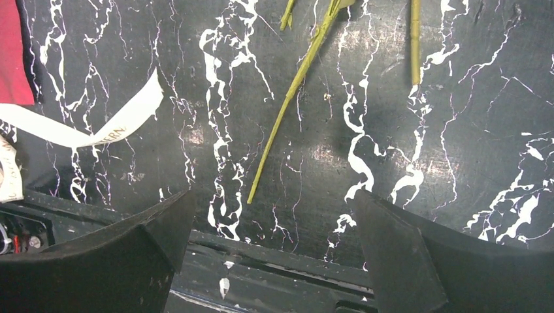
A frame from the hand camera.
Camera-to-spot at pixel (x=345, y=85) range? 23.9 centimetres
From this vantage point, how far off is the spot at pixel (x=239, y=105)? 27.2 centimetres
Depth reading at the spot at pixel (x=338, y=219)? 27.2 centimetres
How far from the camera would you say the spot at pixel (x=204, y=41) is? 26.5 centimetres
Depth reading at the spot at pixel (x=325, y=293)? 29.9 centimetres
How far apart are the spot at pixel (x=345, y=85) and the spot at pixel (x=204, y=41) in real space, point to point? 13.8 centimetres
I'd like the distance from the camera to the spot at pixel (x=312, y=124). 25.6 centimetres
